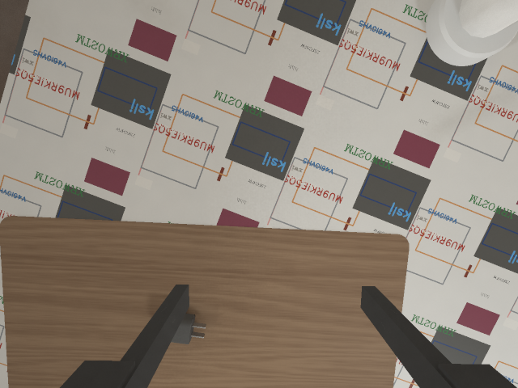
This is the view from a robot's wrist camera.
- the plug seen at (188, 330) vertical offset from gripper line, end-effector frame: down: 113 millimeters
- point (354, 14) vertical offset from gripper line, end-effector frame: up: 252 millimeters
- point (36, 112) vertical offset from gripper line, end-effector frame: up: 143 millimeters
